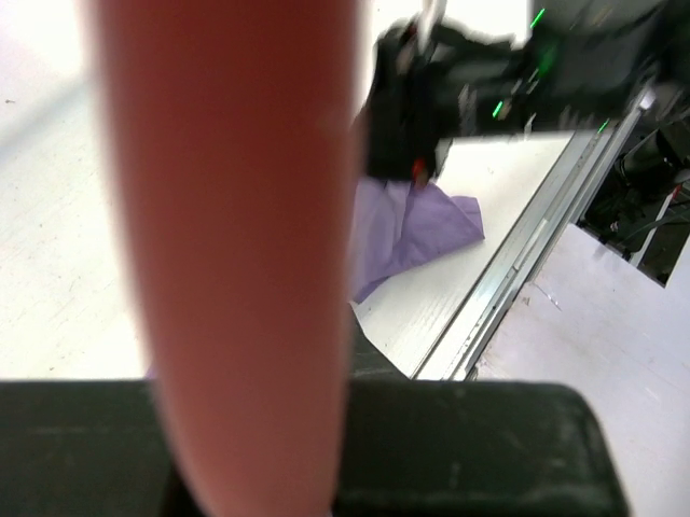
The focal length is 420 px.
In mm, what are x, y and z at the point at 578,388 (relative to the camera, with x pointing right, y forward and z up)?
(235, 408, -122)

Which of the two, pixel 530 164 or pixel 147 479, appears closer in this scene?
pixel 147 479

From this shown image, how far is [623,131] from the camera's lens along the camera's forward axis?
516mm

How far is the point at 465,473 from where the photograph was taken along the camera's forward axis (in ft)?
0.098

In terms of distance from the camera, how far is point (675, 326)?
0.438 meters

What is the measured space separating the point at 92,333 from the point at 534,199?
0.481 metres

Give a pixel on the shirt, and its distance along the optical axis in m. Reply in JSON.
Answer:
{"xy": [410, 232], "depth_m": 0.436}

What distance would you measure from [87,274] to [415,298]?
324mm

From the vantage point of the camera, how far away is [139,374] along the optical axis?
15.17 inches

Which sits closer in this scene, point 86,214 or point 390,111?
point 390,111

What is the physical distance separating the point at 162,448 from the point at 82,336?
424 mm

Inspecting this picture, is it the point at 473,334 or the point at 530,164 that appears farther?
the point at 530,164

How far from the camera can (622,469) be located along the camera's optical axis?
15.19 inches

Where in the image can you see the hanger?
(237, 214)

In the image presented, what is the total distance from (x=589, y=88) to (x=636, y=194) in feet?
1.045

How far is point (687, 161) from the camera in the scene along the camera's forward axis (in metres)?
0.422

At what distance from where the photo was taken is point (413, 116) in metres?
0.276

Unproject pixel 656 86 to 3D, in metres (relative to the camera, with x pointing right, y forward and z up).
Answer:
(0.182, 0.239, 0.100)

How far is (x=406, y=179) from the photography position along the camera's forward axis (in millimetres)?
311
